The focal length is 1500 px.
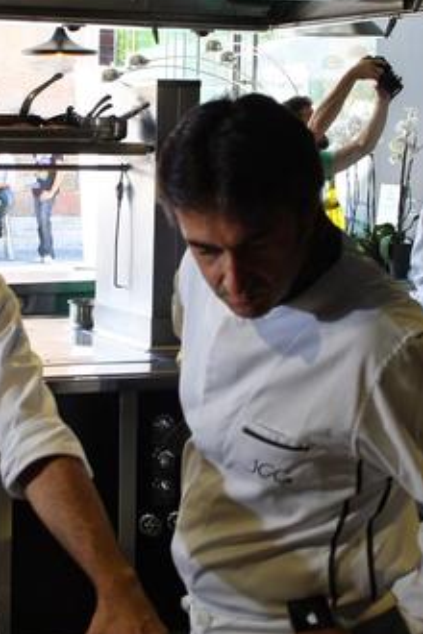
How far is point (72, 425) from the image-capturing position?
181 inches

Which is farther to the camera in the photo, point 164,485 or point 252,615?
point 164,485

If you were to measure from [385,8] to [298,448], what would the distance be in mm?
2531

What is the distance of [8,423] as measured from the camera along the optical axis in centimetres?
222

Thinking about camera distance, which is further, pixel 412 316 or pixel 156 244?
pixel 156 244

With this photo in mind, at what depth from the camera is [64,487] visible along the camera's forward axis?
2.16 meters

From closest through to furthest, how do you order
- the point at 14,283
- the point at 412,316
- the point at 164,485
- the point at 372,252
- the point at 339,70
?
the point at 412,316
the point at 164,485
the point at 14,283
the point at 372,252
the point at 339,70

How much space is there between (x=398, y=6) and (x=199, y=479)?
2353 millimetres

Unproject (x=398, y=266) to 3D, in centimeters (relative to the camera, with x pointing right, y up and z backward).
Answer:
(99, 27, -796)

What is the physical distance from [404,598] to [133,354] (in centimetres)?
301

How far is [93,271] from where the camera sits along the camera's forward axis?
20.3 ft

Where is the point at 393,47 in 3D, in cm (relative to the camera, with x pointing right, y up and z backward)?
(119, 178, -987)

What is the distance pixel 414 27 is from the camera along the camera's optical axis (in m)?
9.60

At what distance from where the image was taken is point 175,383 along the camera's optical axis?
463 centimetres

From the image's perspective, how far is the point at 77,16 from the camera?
183 inches

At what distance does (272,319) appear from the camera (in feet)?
6.83

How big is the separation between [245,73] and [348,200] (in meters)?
1.23

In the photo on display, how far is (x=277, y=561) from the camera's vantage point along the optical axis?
6.76 feet

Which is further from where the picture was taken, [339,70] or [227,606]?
[339,70]

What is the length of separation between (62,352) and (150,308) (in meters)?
0.33

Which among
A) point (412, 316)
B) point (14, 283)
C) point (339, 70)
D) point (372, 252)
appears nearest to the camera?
point (412, 316)

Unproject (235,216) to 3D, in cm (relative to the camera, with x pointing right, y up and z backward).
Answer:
(3, 13, -190)

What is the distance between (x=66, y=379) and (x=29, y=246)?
3282 mm
